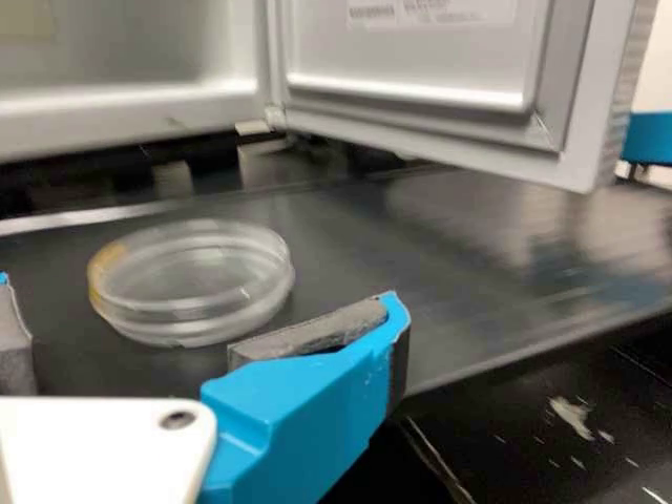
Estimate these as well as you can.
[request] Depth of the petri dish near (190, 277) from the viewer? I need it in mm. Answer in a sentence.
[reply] From the viewpoint of this photo, the petri dish near (190, 277) is 254 mm away.
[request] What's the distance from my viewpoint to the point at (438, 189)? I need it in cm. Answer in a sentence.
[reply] In camera coordinates, the point at (438, 189) has a depth of 40.5 cm.
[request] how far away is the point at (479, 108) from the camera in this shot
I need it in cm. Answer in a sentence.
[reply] The camera sees the point at (479, 108) at a depth of 29.7 cm.
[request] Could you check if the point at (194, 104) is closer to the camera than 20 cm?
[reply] no
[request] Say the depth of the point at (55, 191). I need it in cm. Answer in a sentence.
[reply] Looking through the camera, the point at (55, 191) is about 39.2 cm away.
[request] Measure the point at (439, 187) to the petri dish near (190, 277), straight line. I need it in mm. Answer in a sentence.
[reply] The real-world distance between the point at (439, 187) and the petri dish near (190, 277) is approximately 241 mm.
